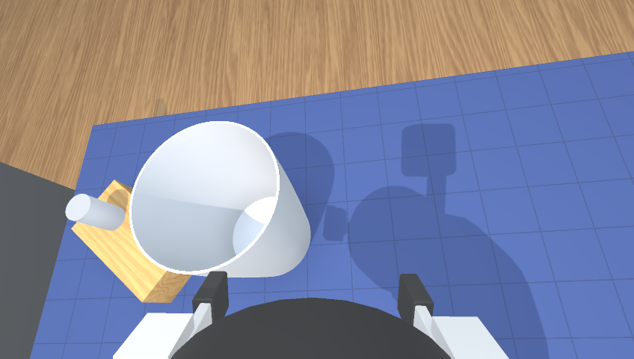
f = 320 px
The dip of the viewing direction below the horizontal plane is 66 degrees.
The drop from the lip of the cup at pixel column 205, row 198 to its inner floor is 130 mm.
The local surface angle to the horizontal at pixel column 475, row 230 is 0 degrees.
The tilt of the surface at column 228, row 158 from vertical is 4 degrees.
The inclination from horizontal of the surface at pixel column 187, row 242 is 86 degrees.
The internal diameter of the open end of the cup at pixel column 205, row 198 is 95 mm.
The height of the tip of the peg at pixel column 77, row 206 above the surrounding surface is 41 mm.
